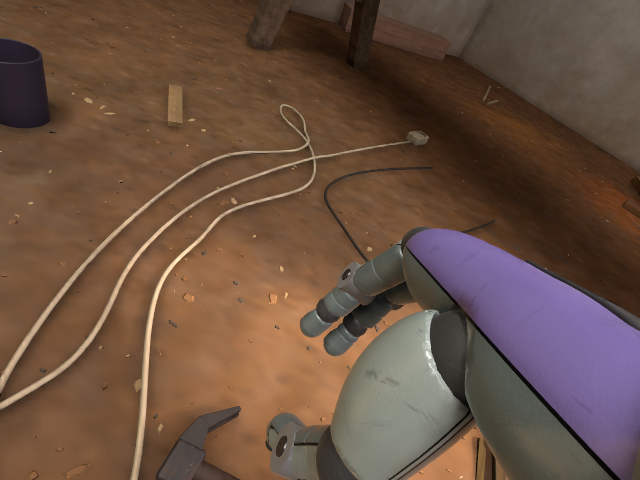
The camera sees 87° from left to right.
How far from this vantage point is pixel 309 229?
63.6 cm

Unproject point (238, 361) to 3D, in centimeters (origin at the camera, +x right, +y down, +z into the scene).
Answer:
(-10.0, 15.0, 41.6)

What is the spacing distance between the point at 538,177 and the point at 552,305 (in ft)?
4.86

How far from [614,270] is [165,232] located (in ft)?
3.74

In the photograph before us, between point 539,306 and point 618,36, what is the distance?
109.86 inches

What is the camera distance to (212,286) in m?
0.48

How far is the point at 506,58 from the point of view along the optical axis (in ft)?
8.10

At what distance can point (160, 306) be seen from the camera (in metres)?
0.43

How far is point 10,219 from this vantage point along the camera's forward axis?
1.479ft

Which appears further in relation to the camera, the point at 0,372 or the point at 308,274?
the point at 308,274

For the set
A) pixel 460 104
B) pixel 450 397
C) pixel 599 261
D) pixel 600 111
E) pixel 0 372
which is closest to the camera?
pixel 450 397

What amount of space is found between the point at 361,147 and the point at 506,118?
4.157 ft

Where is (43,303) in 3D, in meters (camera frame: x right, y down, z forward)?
(-0.321, 0.074, 0.392)

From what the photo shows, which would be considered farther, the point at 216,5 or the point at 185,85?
the point at 216,5

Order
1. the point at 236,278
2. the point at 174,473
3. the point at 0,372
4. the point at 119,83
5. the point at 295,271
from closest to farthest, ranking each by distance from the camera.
the point at 174,473, the point at 0,372, the point at 236,278, the point at 295,271, the point at 119,83

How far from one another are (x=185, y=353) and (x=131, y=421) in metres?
0.08

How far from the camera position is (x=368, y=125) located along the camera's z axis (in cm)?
109.4

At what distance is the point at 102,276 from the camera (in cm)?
43.7

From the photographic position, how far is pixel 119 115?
0.69 metres

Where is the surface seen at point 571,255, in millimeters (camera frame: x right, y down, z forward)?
(686, 42, 920)

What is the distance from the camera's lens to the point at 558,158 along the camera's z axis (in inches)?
62.32

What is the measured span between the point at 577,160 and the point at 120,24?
200.2cm

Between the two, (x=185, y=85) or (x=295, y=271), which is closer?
(x=295, y=271)
